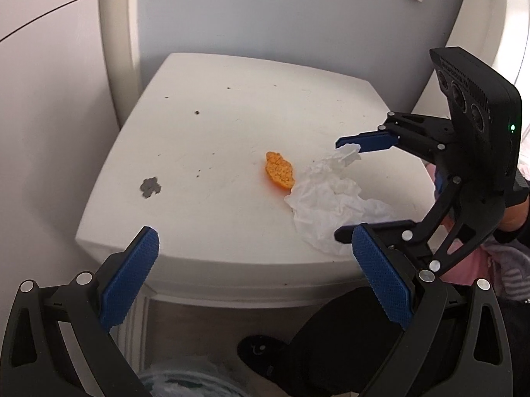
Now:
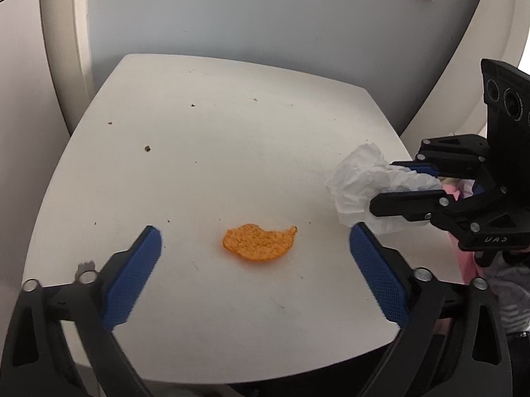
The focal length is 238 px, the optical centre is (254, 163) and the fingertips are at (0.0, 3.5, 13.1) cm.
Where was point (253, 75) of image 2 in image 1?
[276, 69]
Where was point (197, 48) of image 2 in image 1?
[229, 48]
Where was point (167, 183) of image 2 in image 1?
[212, 133]
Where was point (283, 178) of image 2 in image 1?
[299, 134]
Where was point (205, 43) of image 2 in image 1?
[235, 43]
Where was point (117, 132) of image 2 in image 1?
[171, 103]
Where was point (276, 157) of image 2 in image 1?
[294, 122]
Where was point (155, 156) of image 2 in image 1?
[203, 118]
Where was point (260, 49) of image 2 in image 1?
[281, 48]
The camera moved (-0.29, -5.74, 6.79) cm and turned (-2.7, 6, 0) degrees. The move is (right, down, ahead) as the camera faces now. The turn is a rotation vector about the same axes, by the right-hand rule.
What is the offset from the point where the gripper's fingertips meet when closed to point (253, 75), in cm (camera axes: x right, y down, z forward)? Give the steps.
Same point in image 1: (276, 69)
Lens distortion: too large to triangulate
Depth by eye ≈ 29.2 cm
Right of the camera ≈ -0.2 cm
Down from the camera ≈ -11.4 cm
Offset = (right, down, depth) - fingertips = (-0.2, -11.4, 29.2) - (0.0, 3.5, 13.1) = (-0.2, -14.9, 16.1) cm
Would closing now pinch that exact spot? no
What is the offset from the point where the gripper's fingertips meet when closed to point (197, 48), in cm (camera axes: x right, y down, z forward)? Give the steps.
Same point in image 1: (229, 48)
Lens distortion: too large to triangulate
Depth by eye ≈ 29.7 cm
Right of the camera ≈ -8.0 cm
Down from the camera ≈ -16.1 cm
Offset = (right, down, depth) - fingertips = (-8.0, -16.1, 29.7) - (0.0, 3.5, 13.1) = (-8.0, -19.6, 16.6) cm
Would closing now pinch that exact spot? no
